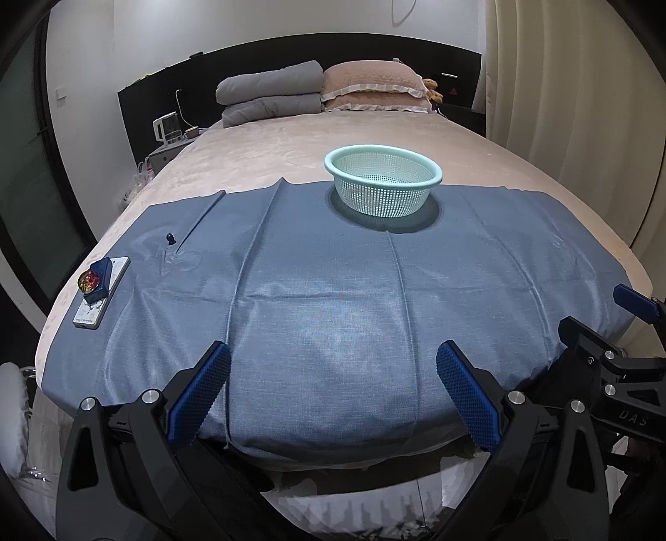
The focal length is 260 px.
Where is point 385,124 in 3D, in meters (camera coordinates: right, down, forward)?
(0.231, -0.641, 0.980)

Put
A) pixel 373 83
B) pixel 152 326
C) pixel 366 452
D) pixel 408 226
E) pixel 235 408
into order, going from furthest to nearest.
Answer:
pixel 373 83 > pixel 408 226 > pixel 152 326 > pixel 366 452 > pixel 235 408

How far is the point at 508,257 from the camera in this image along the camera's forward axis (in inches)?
13.43

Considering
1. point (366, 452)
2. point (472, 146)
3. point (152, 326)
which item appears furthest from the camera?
point (472, 146)

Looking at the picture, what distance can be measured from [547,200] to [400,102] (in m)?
1.199

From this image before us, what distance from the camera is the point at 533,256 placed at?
338mm

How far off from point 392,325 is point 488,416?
21.7 centimetres

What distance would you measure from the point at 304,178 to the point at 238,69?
1579 millimetres

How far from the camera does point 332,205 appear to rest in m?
0.450

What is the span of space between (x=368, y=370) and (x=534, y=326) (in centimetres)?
23.6

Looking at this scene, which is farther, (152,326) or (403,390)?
(152,326)

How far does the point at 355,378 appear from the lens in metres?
0.245

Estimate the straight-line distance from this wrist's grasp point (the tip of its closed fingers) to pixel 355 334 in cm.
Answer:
14.9

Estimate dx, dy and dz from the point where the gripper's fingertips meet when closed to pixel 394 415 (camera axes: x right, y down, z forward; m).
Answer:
(0.063, 0.112, 0.096)

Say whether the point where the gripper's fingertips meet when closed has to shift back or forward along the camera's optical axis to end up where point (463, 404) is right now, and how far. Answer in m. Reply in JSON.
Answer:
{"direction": "back", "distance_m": 0.048}

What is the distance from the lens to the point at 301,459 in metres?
0.257

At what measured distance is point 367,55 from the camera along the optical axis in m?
1.347

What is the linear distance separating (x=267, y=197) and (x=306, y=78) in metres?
1.165

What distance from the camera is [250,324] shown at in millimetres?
283

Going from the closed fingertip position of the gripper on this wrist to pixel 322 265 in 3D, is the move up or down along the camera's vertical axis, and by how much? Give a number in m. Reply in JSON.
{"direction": "up", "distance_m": 0.042}

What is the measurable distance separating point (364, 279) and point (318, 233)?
0.115 meters

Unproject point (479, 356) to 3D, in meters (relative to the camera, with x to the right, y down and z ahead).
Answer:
(0.168, 0.097, 0.247)

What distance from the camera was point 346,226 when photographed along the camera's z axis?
15.86 inches

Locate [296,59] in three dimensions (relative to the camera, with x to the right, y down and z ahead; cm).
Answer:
(-25.2, -148.2, 133.7)

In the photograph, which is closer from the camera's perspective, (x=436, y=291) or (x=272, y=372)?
(x=272, y=372)

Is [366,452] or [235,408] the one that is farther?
[366,452]

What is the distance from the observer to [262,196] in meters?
0.498
